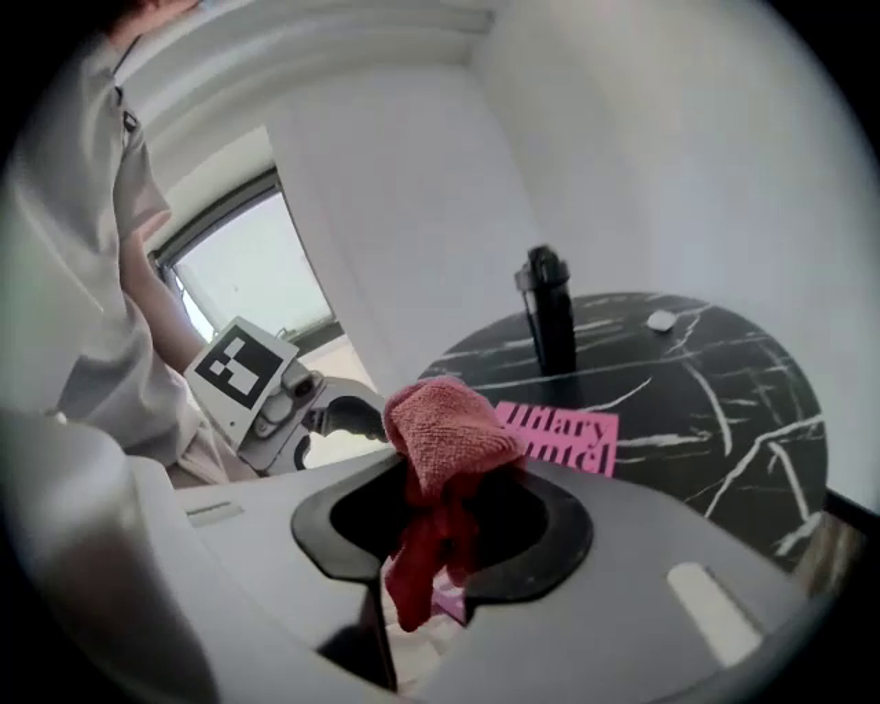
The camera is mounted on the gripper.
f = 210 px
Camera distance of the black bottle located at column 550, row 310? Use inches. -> 11.8 in
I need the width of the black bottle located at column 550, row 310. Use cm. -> 7.6 cm
